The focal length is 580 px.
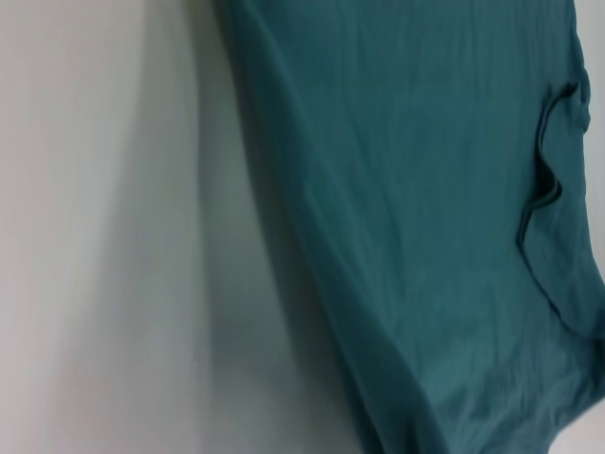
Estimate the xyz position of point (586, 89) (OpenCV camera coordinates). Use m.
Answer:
(0.290, -0.141, 0.605)

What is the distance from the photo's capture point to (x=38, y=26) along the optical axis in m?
0.17

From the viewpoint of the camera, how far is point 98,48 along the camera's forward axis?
0.607 ft

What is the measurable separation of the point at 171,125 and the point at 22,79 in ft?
0.17

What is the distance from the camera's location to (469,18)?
0.40 meters

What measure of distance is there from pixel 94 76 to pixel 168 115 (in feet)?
0.10

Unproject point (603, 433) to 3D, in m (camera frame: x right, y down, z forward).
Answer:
(0.312, 0.215, 0.610)

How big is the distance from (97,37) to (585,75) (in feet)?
1.80

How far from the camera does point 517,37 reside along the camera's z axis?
484mm

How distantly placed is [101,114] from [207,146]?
44mm

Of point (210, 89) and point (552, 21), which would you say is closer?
point (210, 89)

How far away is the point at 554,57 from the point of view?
0.56 m

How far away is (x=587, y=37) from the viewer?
2.146 ft

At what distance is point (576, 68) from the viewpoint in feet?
1.92

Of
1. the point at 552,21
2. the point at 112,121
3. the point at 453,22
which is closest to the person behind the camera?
the point at 112,121

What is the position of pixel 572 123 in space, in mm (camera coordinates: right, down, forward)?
(268, -102, 586)

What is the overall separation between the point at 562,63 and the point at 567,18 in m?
0.05

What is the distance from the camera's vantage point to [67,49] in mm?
176

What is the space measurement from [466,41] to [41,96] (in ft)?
1.00

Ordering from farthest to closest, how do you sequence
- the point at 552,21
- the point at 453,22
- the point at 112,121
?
the point at 552,21
the point at 453,22
the point at 112,121

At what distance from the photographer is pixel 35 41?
0.554 ft

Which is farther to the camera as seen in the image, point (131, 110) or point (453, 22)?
point (453, 22)
